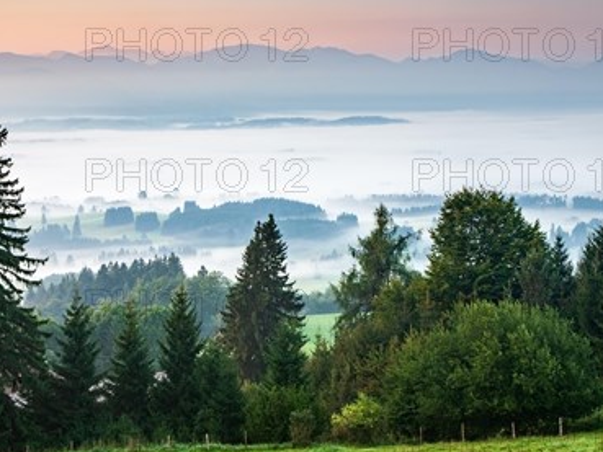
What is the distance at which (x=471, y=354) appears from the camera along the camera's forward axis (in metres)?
46.4

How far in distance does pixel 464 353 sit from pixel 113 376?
87.8 feet

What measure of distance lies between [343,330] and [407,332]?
36.6 ft

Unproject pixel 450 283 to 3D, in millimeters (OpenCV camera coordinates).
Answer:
(12677, 4894, 73180)

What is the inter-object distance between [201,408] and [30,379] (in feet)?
43.4

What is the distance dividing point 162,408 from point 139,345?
498cm

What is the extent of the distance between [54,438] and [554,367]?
3222 centimetres

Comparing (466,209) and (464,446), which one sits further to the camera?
(466,209)

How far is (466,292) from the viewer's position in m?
73.8

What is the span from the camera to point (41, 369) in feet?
169

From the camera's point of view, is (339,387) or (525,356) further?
(339,387)

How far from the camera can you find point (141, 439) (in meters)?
51.7

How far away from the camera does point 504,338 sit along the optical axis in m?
45.8

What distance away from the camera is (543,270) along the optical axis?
7230 cm

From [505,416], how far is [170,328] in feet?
90.6

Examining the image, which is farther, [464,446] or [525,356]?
[525,356]

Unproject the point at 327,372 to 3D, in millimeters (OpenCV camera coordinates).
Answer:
(2206, 12579, 72473)

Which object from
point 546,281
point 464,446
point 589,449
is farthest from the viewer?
point 546,281

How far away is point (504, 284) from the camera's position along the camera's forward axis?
73.8 m

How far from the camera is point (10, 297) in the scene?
162 feet

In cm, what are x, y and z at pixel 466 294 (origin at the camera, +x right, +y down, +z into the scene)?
(1410, 588, 7341)

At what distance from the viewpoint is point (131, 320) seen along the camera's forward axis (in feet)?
200

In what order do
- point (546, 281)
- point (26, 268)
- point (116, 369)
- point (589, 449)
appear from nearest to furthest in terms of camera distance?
point (589, 449) → point (26, 268) → point (116, 369) → point (546, 281)
